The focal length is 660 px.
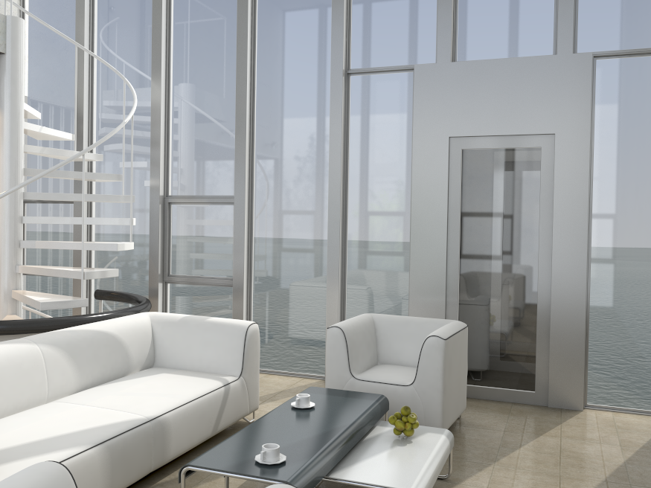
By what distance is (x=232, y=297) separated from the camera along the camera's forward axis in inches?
243

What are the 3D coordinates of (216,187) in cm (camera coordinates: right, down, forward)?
(-103, -53, 620)

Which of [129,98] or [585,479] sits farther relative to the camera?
[129,98]

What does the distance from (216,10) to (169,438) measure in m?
4.18

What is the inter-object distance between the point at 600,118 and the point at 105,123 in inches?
181

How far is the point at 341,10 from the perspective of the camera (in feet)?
18.4

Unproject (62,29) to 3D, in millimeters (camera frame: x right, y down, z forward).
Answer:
(-2739, -2232, 6771)

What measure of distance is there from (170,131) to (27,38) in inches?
82.1

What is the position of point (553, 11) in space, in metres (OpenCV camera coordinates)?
(1.77, -1.81, 5.16)

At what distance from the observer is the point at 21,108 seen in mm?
5302

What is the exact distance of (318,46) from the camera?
5821 mm

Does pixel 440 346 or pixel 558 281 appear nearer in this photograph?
pixel 440 346

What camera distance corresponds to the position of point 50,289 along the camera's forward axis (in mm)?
6902

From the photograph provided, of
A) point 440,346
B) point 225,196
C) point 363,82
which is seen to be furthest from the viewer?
point 225,196

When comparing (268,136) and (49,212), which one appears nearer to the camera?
(268,136)

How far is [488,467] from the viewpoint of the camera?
12.6ft

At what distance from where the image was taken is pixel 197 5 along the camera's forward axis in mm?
6222

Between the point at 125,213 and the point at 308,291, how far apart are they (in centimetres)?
209

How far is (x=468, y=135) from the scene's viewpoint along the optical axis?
208 inches

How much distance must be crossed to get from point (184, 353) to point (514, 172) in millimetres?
2860

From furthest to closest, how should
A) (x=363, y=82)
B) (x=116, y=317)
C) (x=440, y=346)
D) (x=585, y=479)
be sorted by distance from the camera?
(x=363, y=82) > (x=116, y=317) > (x=440, y=346) > (x=585, y=479)

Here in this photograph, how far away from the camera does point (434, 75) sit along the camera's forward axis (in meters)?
5.37

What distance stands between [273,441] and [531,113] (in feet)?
11.1
